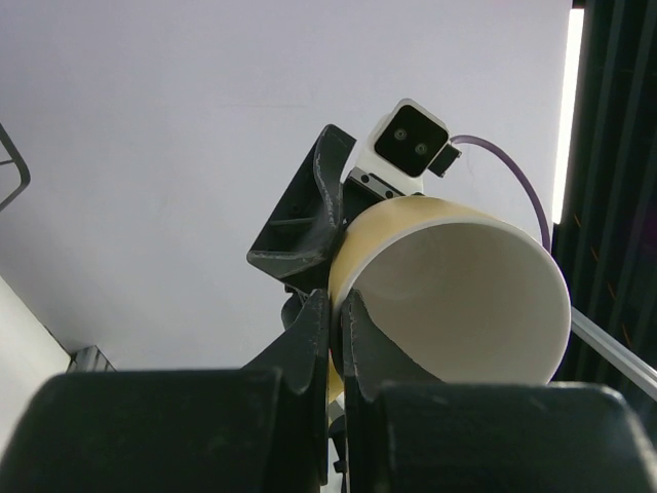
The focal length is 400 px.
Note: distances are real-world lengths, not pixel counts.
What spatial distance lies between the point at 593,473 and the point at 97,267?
704 millimetres

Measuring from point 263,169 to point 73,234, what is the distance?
293mm

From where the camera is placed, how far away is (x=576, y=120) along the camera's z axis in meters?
2.059

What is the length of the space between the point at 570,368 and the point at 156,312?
9.694ft

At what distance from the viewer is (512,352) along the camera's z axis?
6.41 inches

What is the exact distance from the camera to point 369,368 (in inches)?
3.02

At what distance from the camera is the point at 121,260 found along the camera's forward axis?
2.041 ft

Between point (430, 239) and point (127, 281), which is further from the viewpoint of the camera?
point (127, 281)

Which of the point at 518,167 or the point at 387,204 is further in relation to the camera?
the point at 518,167

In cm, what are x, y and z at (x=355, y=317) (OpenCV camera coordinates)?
(0.6, 1.9, 11.0)

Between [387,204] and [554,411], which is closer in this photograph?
[554,411]

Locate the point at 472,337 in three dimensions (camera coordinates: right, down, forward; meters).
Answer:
(0.063, 0.041, 0.180)

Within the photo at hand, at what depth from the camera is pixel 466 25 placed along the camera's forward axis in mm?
588

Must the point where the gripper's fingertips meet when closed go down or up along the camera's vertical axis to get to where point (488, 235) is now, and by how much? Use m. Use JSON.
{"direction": "up", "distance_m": 0.024}

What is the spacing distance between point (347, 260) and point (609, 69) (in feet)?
7.079

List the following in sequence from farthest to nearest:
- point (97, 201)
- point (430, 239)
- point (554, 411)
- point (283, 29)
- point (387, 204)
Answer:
point (97, 201)
point (283, 29)
point (430, 239)
point (387, 204)
point (554, 411)

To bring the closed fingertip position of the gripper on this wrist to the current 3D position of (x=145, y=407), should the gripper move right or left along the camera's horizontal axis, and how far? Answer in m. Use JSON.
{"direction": "left", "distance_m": 0.016}

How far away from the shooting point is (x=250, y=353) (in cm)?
78.6

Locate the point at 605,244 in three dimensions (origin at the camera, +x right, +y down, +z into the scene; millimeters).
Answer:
(1461, -12, 2136)

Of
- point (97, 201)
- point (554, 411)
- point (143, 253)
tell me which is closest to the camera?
point (554, 411)

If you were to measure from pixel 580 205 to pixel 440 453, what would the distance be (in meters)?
2.676

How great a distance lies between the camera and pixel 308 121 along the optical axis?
595mm

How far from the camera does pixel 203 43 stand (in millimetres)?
511

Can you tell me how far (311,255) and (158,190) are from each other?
19.38 inches

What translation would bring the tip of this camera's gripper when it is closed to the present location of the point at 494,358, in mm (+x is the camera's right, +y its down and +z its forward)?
(67, 28, 19)

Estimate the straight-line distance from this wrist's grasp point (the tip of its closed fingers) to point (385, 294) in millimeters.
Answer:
70

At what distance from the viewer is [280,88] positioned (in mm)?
563
